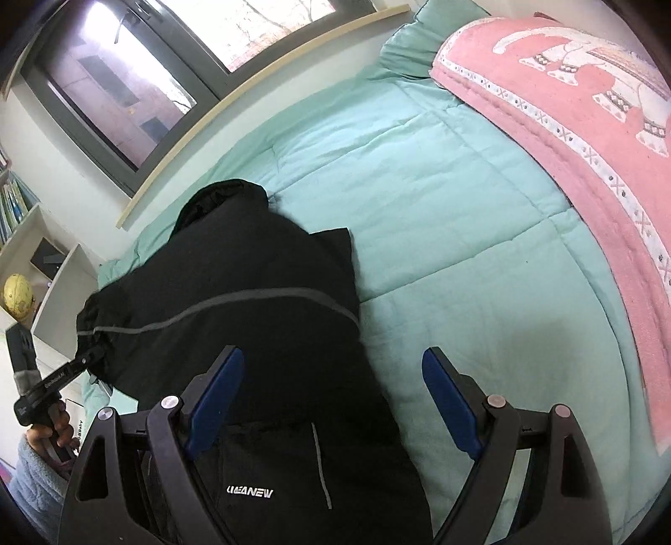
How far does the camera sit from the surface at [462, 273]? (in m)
0.229 m.
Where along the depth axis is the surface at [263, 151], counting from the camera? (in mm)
657 mm.
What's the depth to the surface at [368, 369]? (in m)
0.222 m.
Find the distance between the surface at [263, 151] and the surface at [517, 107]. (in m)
0.639 m.
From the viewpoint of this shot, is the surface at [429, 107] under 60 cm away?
Yes.
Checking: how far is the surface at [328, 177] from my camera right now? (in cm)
45.1 cm.
